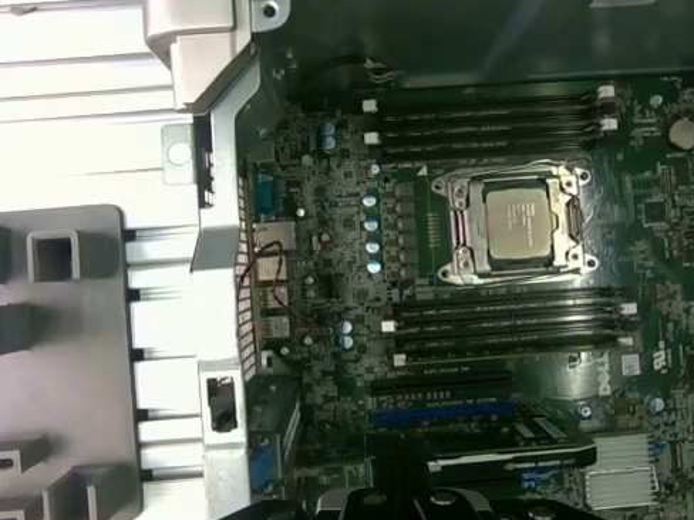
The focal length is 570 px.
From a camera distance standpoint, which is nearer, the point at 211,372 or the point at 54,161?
the point at 211,372

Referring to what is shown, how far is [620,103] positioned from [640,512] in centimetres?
26.3

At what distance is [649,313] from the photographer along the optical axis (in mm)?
355

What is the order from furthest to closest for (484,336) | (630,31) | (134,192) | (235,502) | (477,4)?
(134,192) > (484,336) > (630,31) > (477,4) > (235,502)

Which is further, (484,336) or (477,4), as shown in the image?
(484,336)

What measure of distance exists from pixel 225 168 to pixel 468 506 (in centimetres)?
15.7

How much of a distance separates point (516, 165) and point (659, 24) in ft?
0.360

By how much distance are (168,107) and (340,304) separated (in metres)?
0.176

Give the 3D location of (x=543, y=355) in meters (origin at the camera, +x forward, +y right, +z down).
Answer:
(0.355, 0.125, 0.061)

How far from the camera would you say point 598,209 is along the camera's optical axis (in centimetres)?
35.6

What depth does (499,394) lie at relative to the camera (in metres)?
0.355

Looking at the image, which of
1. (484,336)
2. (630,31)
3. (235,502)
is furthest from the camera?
(484,336)

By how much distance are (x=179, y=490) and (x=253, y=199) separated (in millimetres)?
199

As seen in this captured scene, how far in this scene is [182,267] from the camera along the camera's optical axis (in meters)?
0.377

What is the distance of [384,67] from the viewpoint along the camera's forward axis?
1.051 ft

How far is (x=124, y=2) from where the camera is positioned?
0.379 meters

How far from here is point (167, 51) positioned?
0.726 feet

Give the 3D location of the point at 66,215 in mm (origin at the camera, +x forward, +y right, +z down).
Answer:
(372, -184, -30)

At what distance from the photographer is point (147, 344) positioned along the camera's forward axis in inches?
14.80

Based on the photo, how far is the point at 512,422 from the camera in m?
0.322

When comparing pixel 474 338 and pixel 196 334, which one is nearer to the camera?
pixel 196 334

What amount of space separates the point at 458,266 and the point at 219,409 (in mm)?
193

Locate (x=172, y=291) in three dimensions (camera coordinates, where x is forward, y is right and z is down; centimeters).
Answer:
(37.7, -11.5, 2.1)
